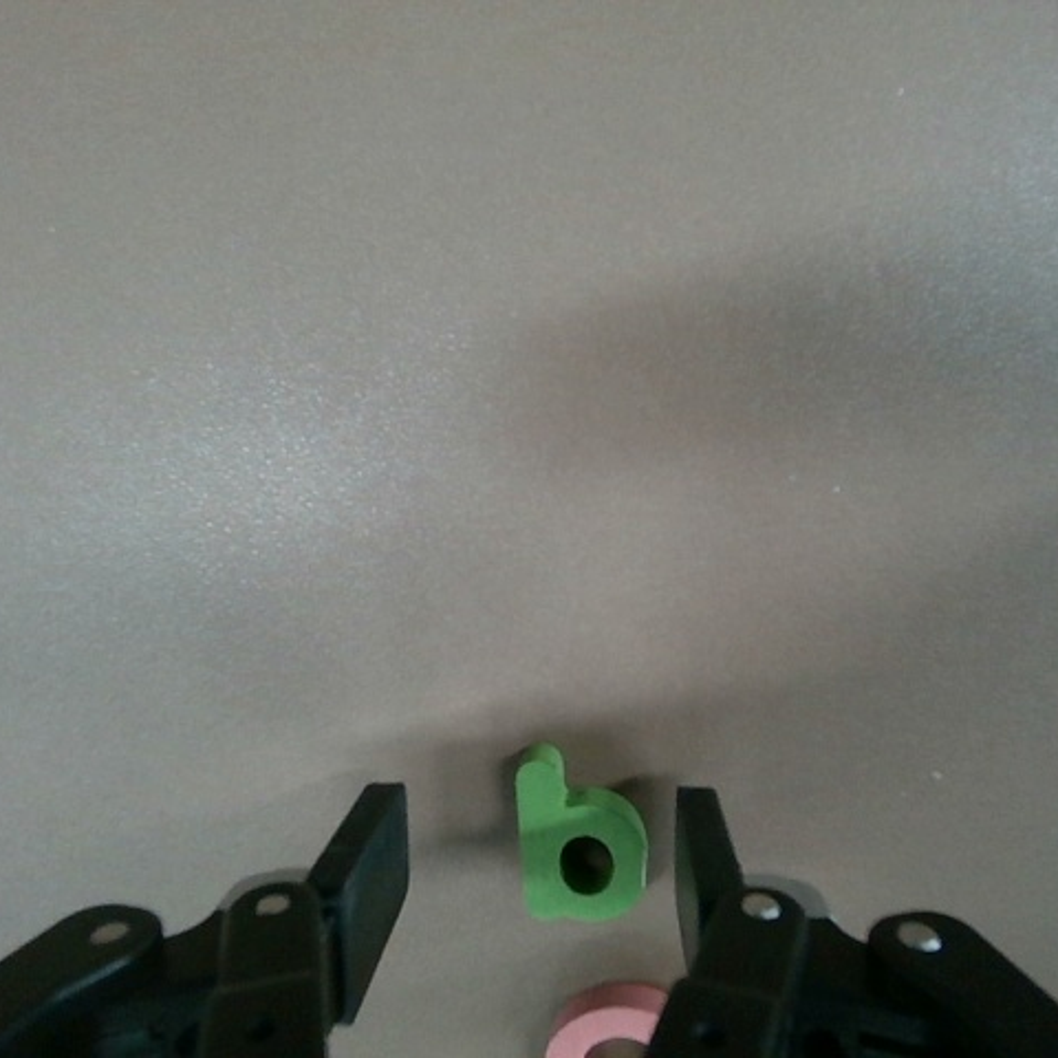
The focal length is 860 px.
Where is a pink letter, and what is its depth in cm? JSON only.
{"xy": [609, 1019], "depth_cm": 16.6}
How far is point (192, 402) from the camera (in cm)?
16.0
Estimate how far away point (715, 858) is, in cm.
13.1
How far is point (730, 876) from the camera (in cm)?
12.6
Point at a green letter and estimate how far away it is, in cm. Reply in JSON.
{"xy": [576, 834], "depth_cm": 16.1}
